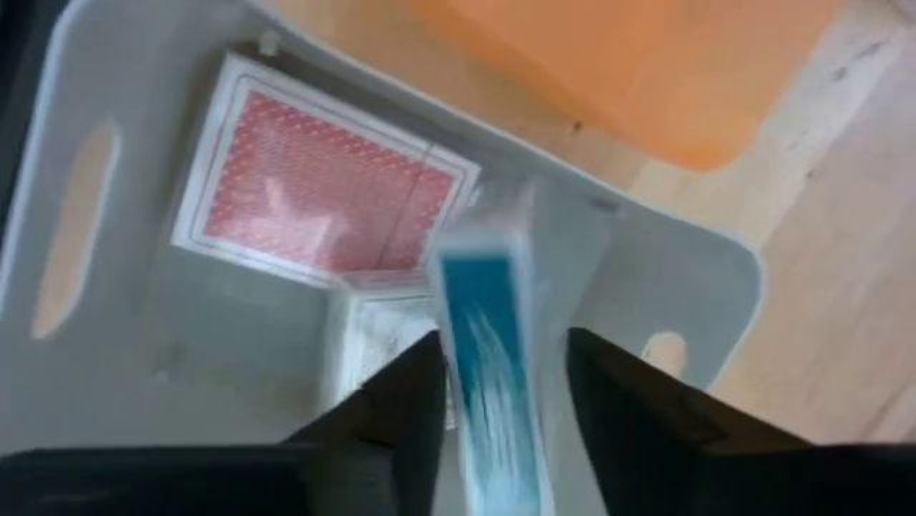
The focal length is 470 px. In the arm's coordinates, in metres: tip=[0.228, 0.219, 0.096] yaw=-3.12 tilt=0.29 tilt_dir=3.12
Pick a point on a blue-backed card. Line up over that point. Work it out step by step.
Blue-backed card: at (494, 379)
Spot straight below the gripper: (504, 343)
Error right in the picture ≈ -0.008 m
Error up in the picture ≈ -0.001 m
Picture right, in the arm's axes = (cos(yaw), sin(yaw)) = (cos(-3.12), sin(-3.12)) = (-1.000, -0.022)
Picture up, in the arm's axes = (-sin(yaw), cos(yaw)) = (0.022, -1.000)
Move = error right × picture right + error up × picture up = -0.008 × (-1.000, -0.022) + (-0.001) × (0.022, -1.000) = (0.008, 0.001) m
Goal = tip + move = (0.228, 0.219) + (0.008, 0.001) = (0.236, 0.220) m
Distance to move = √(0.008² + 0.001²) = 0.008 m
Already lined up (within 0.02 m)? 0.008 < 0.02, so yes
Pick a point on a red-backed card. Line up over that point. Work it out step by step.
Red-backed card: at (322, 188)
Spot straight below the gripper: (504, 343)
Error right in the picture ≈ -0.038 m
Error up in the picture ≈ 0.024 m
Picture right, in the arm's axes = (cos(yaw), sin(yaw)) = (cos(-3.12), sin(-3.12)) = (-1.000, -0.022)
Picture up, in the arm's axes = (-sin(yaw), cos(yaw)) = (0.022, -1.000)
Move = error right × picture right + error up × picture up = -0.038 × (-1.000, -0.022) + 0.024 × (0.022, -1.000) = (0.039, -0.023) m
Goal = tip + move = (0.228, 0.219) + (0.039, -0.023) = (0.267, 0.196) m
Distance to move = √(0.039² + (-0.023)²) = 0.045 m
Already lined up (within 0.02 m)? 0.045 ≥ 0.02, so no
